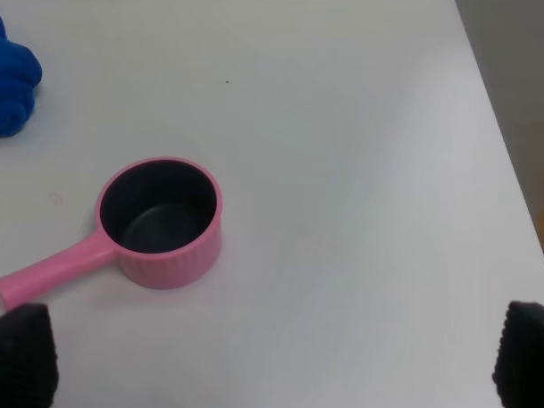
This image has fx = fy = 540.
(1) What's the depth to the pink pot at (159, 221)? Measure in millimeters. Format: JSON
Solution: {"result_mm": 423}
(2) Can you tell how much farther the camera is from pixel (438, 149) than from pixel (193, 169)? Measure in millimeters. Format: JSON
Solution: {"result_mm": 107}
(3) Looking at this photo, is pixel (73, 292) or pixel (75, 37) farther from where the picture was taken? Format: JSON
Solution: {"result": "pixel (75, 37)"}
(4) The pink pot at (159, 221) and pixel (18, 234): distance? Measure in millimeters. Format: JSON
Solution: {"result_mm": 106}
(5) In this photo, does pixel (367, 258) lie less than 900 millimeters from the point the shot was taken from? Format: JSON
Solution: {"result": true}
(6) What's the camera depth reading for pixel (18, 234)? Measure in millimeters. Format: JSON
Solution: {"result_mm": 416}
